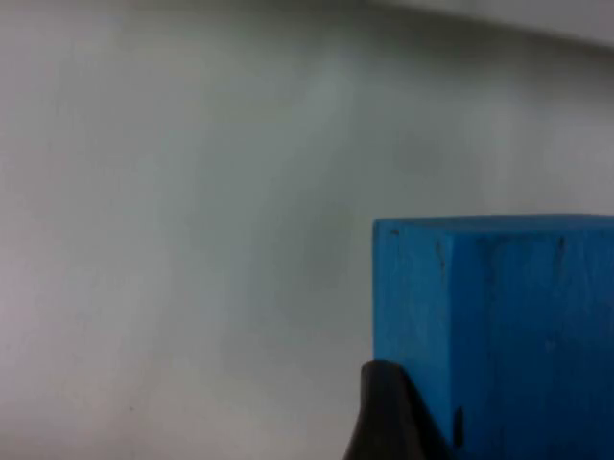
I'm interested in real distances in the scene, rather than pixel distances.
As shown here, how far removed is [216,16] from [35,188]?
9.6 centimetres

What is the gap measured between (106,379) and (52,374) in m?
0.019

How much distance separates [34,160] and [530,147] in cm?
19.0

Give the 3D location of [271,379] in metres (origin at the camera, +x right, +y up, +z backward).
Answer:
(-0.013, -0.048, -0.210)

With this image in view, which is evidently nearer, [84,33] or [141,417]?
[141,417]

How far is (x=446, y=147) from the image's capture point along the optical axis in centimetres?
22.5

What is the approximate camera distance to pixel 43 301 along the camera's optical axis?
21.5cm

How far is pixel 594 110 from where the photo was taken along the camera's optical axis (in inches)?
8.62

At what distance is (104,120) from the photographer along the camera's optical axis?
23.0 cm

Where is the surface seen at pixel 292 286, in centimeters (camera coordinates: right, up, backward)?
(-0.5, -1.5, -22.0)

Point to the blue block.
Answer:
(499,325)

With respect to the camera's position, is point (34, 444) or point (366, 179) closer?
point (34, 444)

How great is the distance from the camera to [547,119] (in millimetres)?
222

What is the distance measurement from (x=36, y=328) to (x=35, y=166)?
6.3 centimetres

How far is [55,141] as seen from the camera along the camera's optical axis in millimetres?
229

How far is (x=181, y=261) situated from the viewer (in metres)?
0.221

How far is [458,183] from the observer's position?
22.6 centimetres
